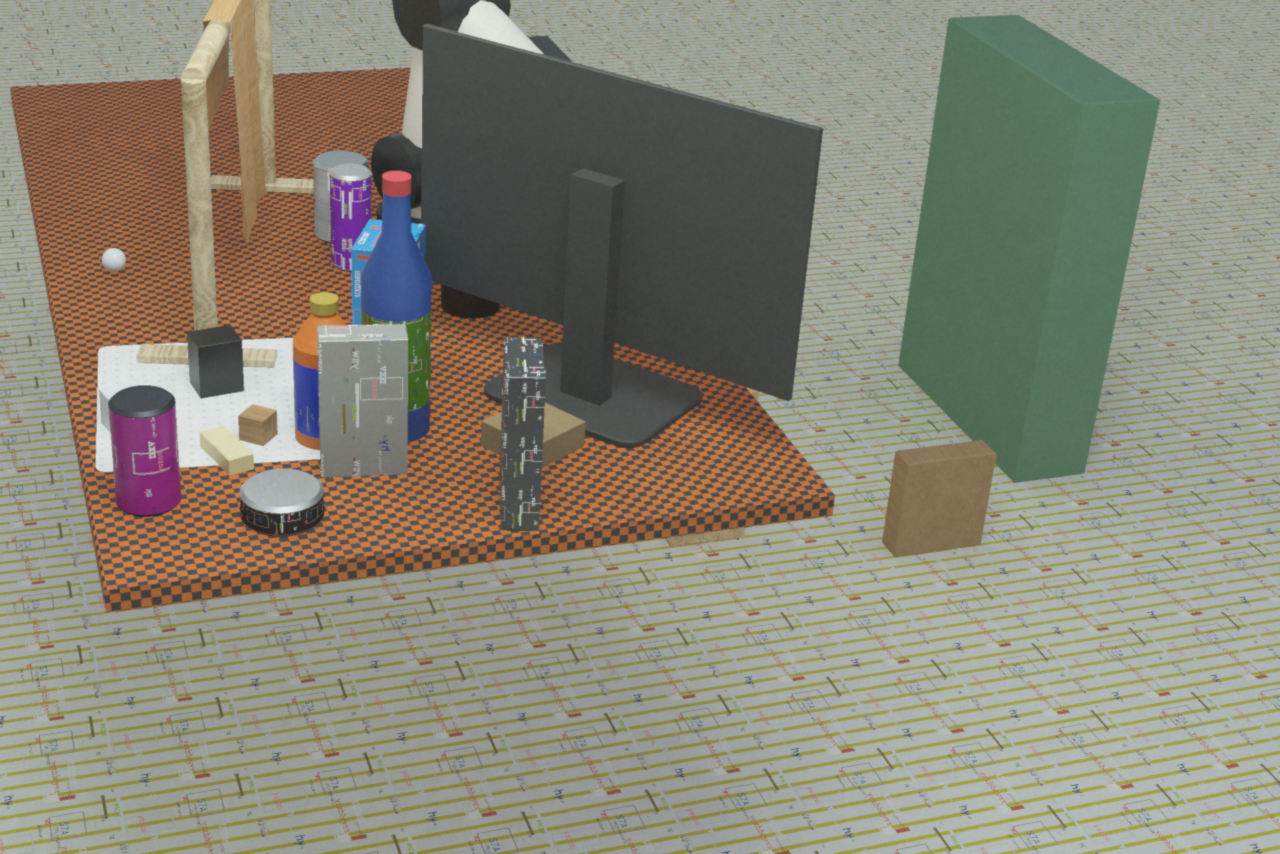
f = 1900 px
What is the depth value of point column 593, row 389?
about 7.2 ft
how far between the box at pixel column 363, row 399 and point column 593, row 389
about 1.0 ft
i need the depth for the monitor at pixel column 617, row 225
about 6.9 ft
Depth to the box at pixel column 363, row 399, please.
about 6.6 ft
